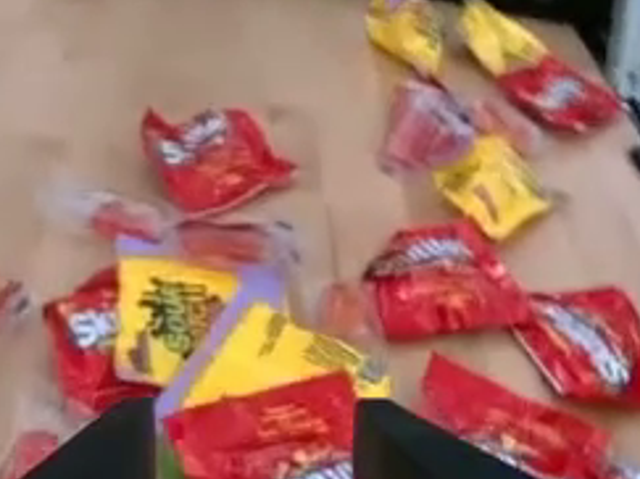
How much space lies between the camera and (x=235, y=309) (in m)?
0.36

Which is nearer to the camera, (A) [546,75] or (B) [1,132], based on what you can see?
(B) [1,132]

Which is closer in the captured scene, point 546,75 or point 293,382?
point 293,382

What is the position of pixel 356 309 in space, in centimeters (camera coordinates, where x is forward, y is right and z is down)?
(38.9, 1.5, 3.2)

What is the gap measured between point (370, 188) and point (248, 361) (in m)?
0.18

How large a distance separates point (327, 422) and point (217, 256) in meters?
0.09

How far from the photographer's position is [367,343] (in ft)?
1.24

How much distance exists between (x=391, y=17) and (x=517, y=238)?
217mm

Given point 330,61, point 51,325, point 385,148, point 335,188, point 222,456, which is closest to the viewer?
point 222,456

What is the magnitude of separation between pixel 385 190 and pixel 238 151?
8.7 cm

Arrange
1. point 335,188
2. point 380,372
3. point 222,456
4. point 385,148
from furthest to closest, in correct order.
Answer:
point 385,148 → point 335,188 → point 380,372 → point 222,456

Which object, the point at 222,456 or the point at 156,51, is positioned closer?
the point at 222,456

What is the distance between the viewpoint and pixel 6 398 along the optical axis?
311 mm

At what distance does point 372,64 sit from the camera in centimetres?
60.6

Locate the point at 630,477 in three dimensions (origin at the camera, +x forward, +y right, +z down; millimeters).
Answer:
(336, 115, 90)

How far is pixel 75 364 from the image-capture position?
319 mm

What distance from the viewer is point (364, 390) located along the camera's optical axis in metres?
0.35

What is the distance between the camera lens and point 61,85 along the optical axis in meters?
0.49

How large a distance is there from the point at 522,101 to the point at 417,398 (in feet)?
0.98

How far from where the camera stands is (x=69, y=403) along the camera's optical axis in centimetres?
31.1

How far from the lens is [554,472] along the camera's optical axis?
1.112ft

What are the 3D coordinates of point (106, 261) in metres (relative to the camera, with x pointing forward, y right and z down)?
(0.385, -0.099, 0.010)

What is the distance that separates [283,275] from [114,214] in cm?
8.7
